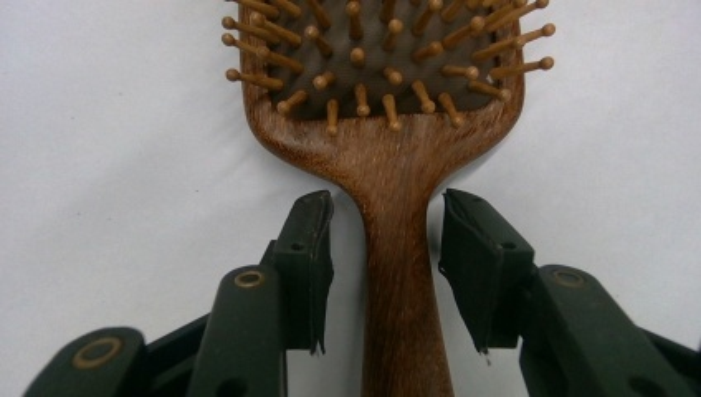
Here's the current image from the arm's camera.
**Tell me the distance from the viewpoint to pixel column 162, row 52.**
About 0.120m.

**Estimate the distance that separates pixel column 539, row 22 and pixel column 409, row 282.**
About 0.099m.

**How far would I have to move to get from pixel column 162, row 52 to pixel column 653, row 306 in a straight line?**
About 0.177m.

**Estimate the distance between the camera and pixel column 653, row 306.**
About 0.110m.

**Compare the depth of pixel column 331, row 42 and pixel column 539, row 22. Which is farther?**
Pixel column 539, row 22.

**Depth of pixel column 409, row 282 from the viewer?**
About 0.095m.

**How far is pixel column 267, row 50 from me, looking through this camera?**
About 0.079m.

**How far does the camera sit from pixel column 76, row 282?**
About 0.111m.

